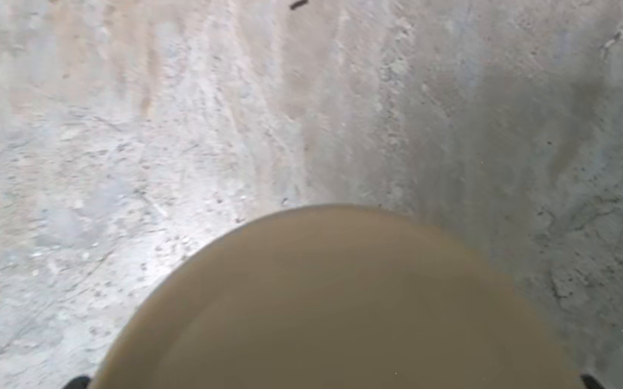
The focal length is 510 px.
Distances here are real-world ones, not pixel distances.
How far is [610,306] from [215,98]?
0.127 metres

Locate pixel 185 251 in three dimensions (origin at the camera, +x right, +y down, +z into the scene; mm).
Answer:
(-42, 17, 177)

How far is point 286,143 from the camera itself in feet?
0.524

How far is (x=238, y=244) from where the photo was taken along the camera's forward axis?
0.084 meters

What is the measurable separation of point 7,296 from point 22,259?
15 mm

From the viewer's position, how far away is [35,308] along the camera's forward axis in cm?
20.3

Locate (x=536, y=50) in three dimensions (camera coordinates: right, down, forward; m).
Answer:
(0.061, -0.036, 0.131)

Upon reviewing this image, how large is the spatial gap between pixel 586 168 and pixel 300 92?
8.3 cm

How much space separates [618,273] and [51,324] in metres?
0.190

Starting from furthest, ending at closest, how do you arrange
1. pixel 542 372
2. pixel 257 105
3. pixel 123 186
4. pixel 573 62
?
pixel 123 186 → pixel 257 105 → pixel 573 62 → pixel 542 372

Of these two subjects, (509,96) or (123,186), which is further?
(123,186)

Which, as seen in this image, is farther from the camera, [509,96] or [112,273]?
[112,273]

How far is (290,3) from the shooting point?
0.504 ft

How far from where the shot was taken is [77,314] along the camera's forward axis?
19.6cm

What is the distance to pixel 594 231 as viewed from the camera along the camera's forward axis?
0.132 metres

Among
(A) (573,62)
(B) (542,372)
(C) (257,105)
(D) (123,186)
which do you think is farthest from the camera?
(D) (123,186)

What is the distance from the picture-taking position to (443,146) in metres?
0.143

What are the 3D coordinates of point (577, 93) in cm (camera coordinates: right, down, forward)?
(7.0, -2.5, 12.9)

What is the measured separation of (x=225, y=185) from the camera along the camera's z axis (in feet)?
0.555

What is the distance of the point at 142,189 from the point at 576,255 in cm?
13.8

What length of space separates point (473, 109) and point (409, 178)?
26 millimetres

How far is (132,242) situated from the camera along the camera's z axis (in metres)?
0.184

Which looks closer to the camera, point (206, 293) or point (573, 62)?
point (206, 293)
